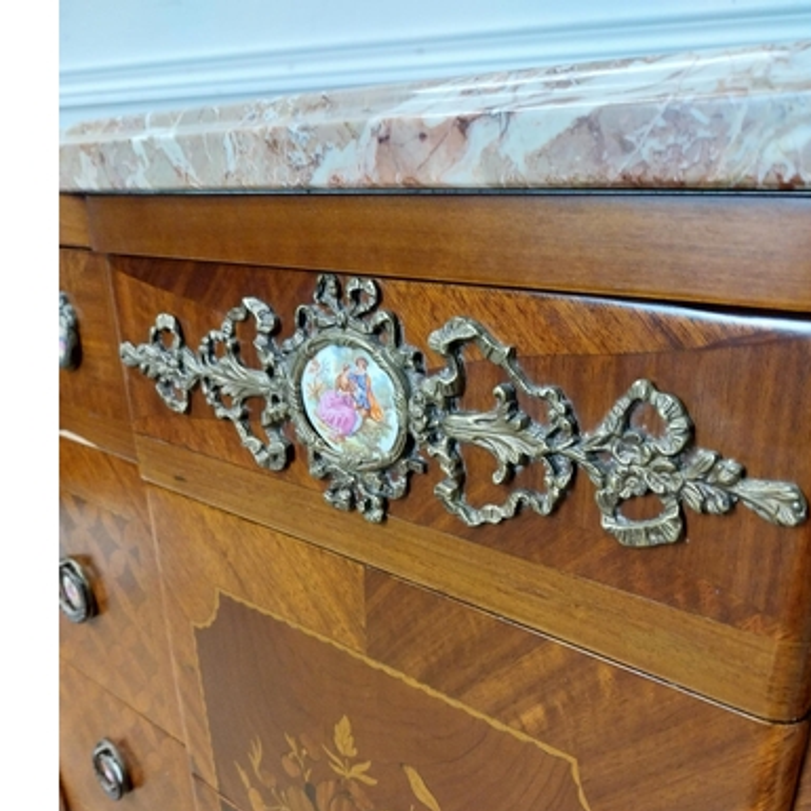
- hey which is further back, the spot at pixel (407,611) or the drawer at pixel (542,447)
Reply in plain English.
- I think the spot at pixel (407,611).
- Report the depth value at the gilt brass mount at pixel (424,413). Measure in mm. Reply in plain English.
- That's 700 millimetres.
- What distance separates the brass drawer pull at pixel (68,335) from the camera (mm)? Reply in plain English.
- I'd estimate 959 millimetres.
- From the viewpoint of this shot, is the spot at pixel (78,552) under 600 millimetres away?
- No
- the depth at the spot at pixel (445,521) (mm)? Reply in plain English.
- The depth is 729 millimetres.
- What is the distance between the camera and the spot at pixel (578,569) (mm)? Reply in plain English.
- It's 682 millimetres away.
- Between the drawer at pixel (542,447) and the gilt brass mount at pixel (424,413), what's the distance (mm)? Reply in plain English.
- My estimate is 73 millimetres.
- What is the direct line distance between the spot at pixel (407,611) and the brass drawer pull at pixel (68,335) (mm)? Reply in plain English.
- Just about 356 millimetres.
